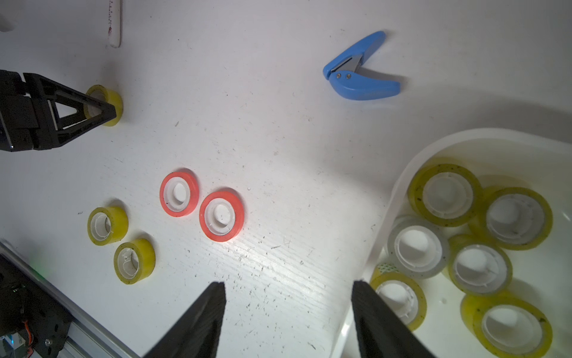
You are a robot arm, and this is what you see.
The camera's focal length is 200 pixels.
**Question:** Suppose the blue clip is pushed on its left side, camera view. Does it slide toward the yellow roll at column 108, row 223?
(1) yes
(2) no
**Answer:** 2

**Question:** Turn the photo upside down with a half-turn. Is the blue clip then to the left or right of the yellow roll?
(1) right
(2) left
**Answer:** 2

**Question:** If a depth image from this camera shows near things brighter, would the blue clip appear darker than the yellow roll?
(1) no
(2) yes
**Answer:** 1

**Question:** If the photo were read like a map with north at the top, which of the yellow roll or the blue clip would be further south?
(1) the yellow roll
(2) the blue clip
**Answer:** 1

**Question:** To drag a selection box from the center of the blue clip to the center of the yellow roll in top-origin pixel coordinates, would the y displacement be negative or positive?
(1) negative
(2) positive
**Answer:** 2

